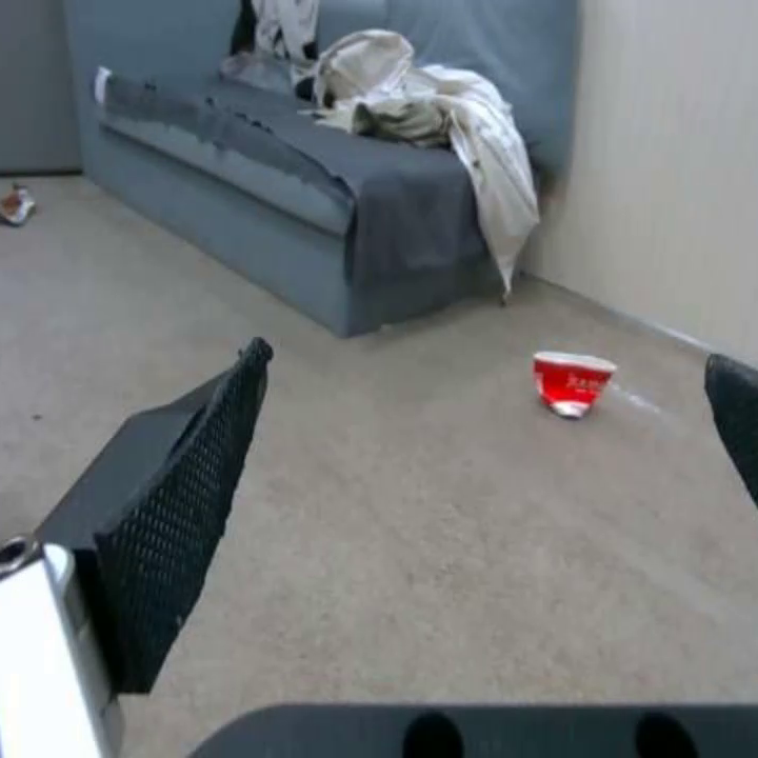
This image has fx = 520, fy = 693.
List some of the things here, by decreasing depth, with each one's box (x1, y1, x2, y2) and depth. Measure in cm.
1. beige jacket: [315, 31, 540, 294], 142.4 cm
2. gray sofa: [65, 0, 578, 336], 112.2 cm
3. red paper cup: [534, 352, 616, 419], 95.3 cm

